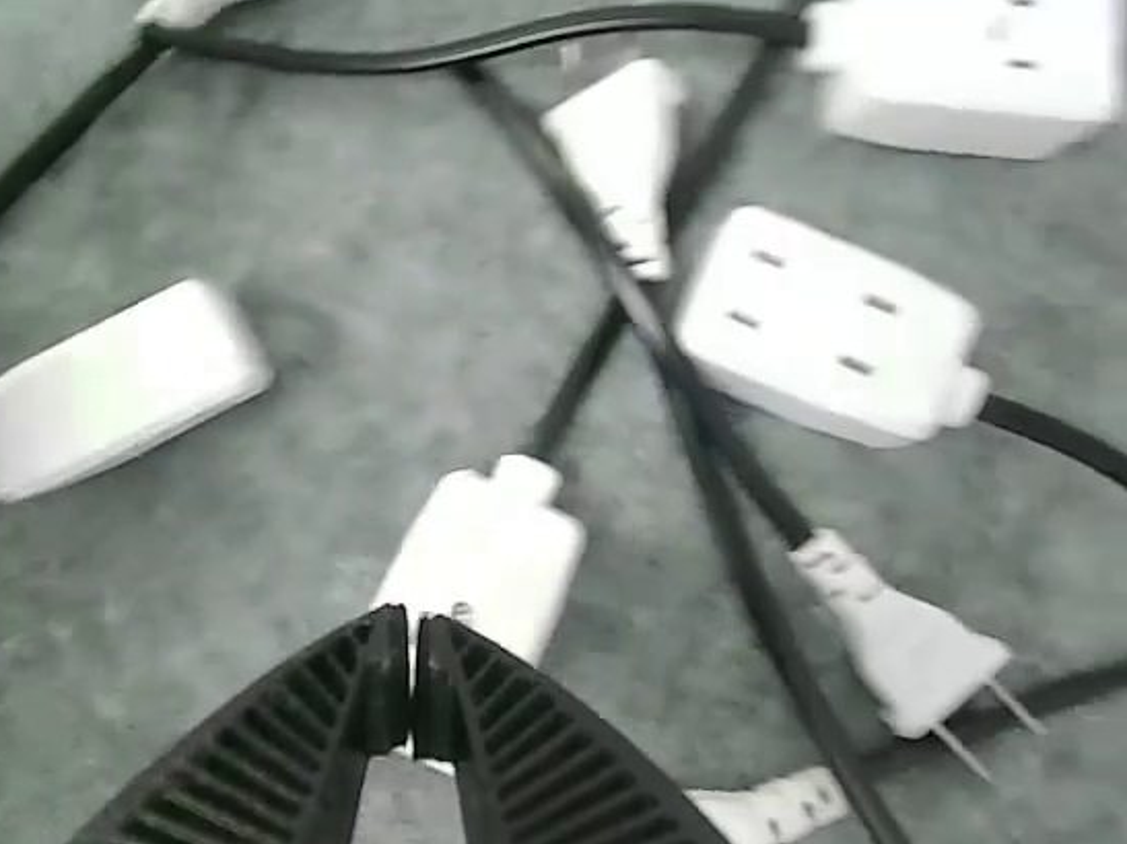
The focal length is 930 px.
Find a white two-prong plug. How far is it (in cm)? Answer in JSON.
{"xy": [924, 663], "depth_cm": 17.0}
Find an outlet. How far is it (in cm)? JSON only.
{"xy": [818, 332], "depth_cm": 16.8}
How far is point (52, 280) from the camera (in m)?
0.189
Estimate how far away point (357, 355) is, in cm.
18.7
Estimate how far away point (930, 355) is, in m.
0.168
